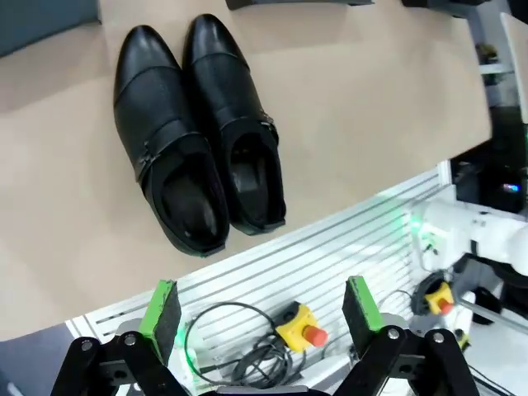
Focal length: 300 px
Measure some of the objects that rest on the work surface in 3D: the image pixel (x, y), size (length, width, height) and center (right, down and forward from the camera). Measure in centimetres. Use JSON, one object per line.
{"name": "black leather shoe", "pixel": [173, 162], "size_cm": [25.2, 7.9, 9.6], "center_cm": [-11.2, -6.9, 29.6]}

